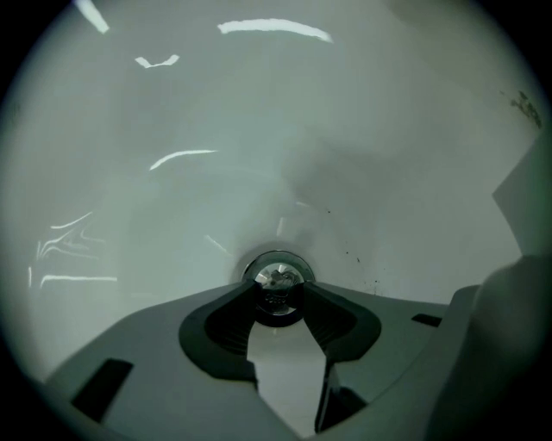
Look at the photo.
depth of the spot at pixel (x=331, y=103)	17.5 centimeters
